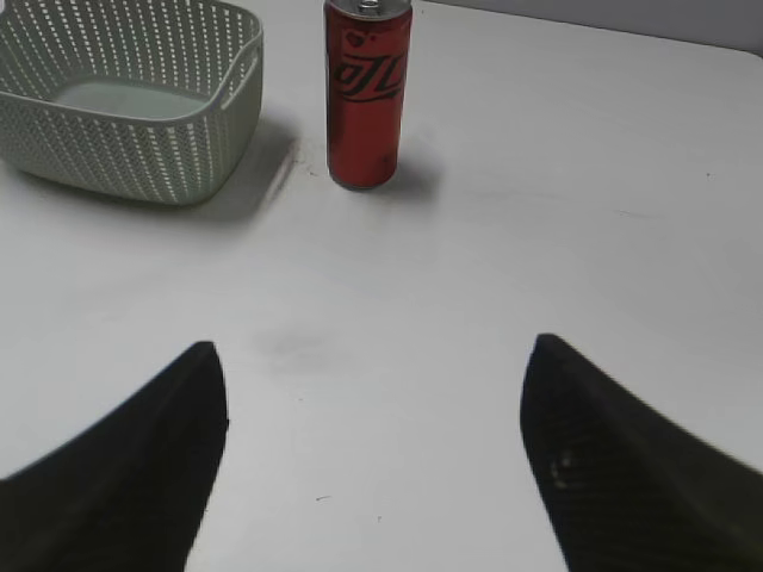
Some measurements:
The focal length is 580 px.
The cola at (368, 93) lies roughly 29.2 cm from the fingertips.
